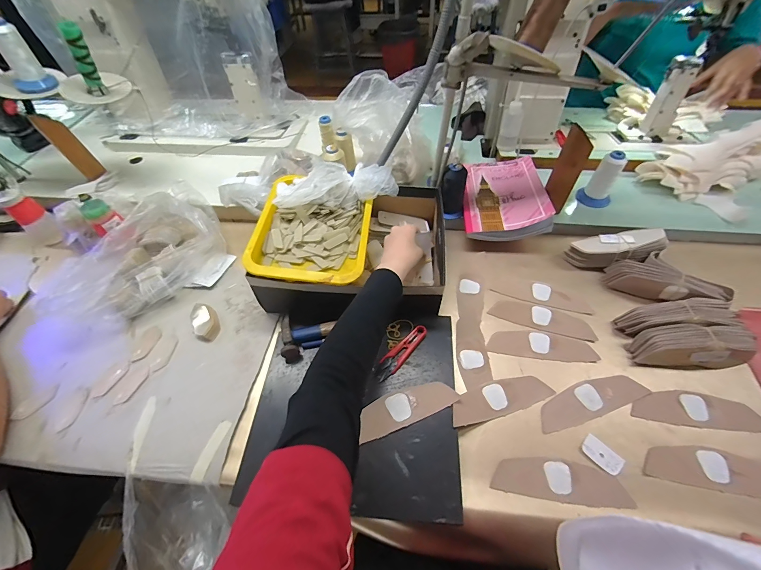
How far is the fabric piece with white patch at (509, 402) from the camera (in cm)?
50.6
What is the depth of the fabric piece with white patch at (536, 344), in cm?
55.5
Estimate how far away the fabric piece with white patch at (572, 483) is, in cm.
44.3
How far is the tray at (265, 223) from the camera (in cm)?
58.3
